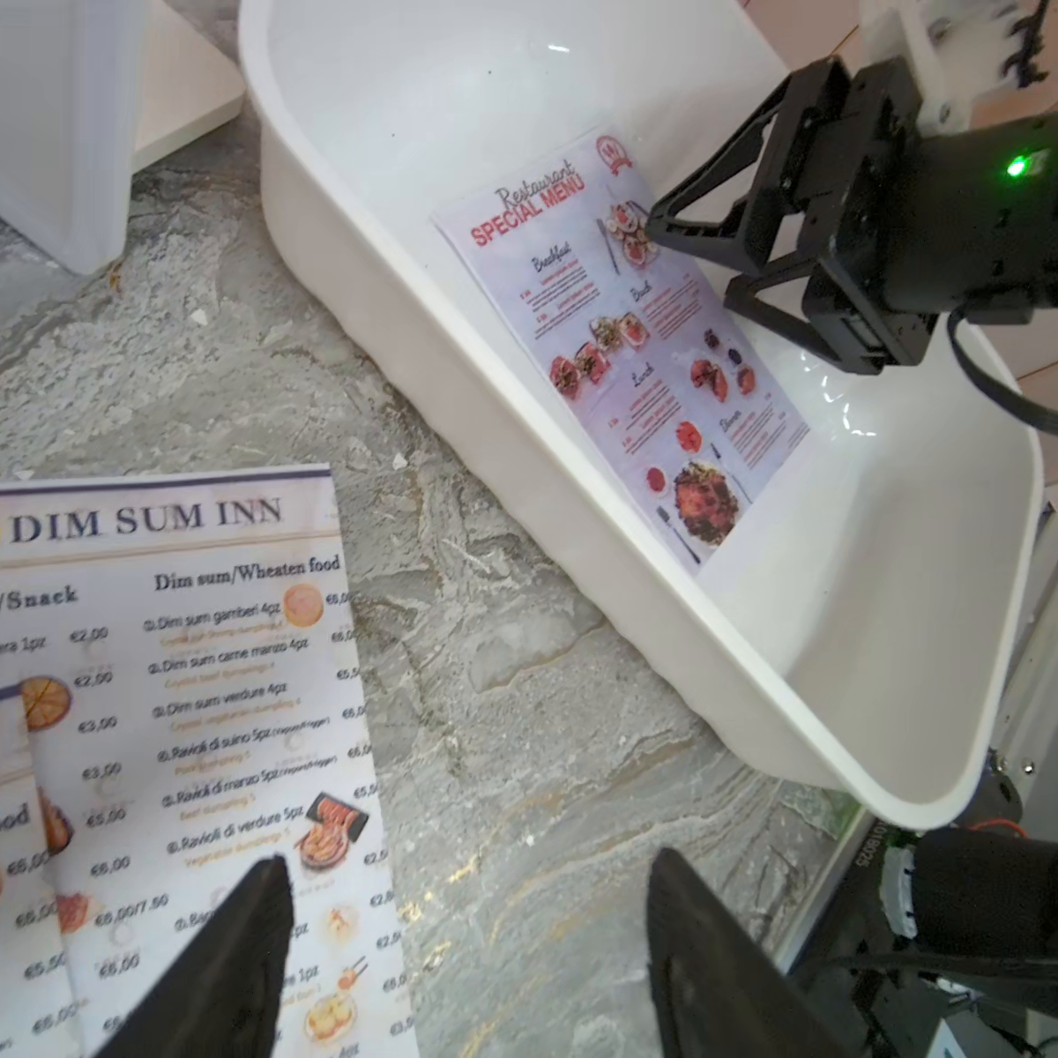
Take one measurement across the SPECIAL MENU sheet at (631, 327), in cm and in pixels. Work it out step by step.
True size ≈ 19.2 cm
Edge pixels: (520, 171), (755, 502)
Size in pixels = √((755 − 520)² + (502 − 171)²) = 406 px
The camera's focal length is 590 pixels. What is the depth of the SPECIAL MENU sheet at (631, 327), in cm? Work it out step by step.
Depth = focal length × true size / size in pixels = 590 × 19.2 / 406 = 27.9 cm
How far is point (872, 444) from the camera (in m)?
0.343
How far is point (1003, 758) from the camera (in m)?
0.337
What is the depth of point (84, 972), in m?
0.160
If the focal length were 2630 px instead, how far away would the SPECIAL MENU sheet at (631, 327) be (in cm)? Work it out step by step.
Depth = focal length × true size / size in pixels = 2630 × 19.2 / 406 = 124.4 cm
